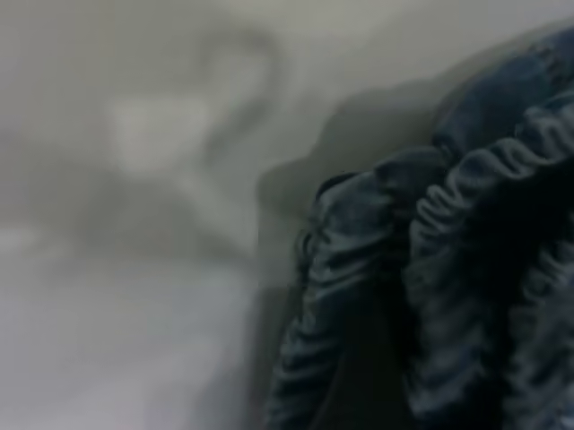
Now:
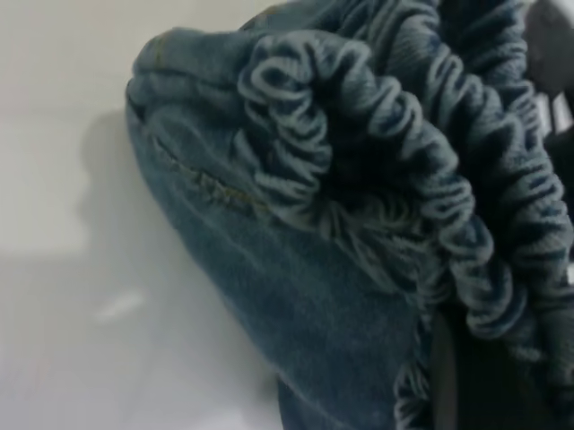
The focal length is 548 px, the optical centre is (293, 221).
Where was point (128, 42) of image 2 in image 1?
out of view
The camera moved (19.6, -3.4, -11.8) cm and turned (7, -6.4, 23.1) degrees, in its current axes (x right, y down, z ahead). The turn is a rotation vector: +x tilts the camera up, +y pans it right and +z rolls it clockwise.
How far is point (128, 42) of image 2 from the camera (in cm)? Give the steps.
In image 1: out of view, so can't triangulate
Depth ≈ 33.1 cm
